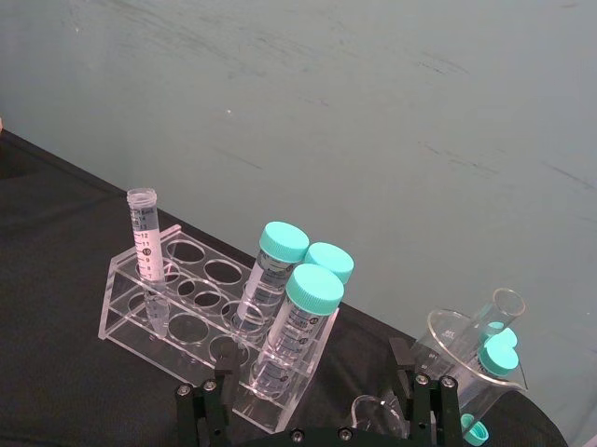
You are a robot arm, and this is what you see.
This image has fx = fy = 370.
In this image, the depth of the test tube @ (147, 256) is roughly 25.0 centimeters.
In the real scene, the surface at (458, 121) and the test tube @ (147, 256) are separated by 58.0 centimeters, point to point.
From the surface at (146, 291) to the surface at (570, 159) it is 67.3 centimeters.
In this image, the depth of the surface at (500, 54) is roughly 58.5 centimeters.
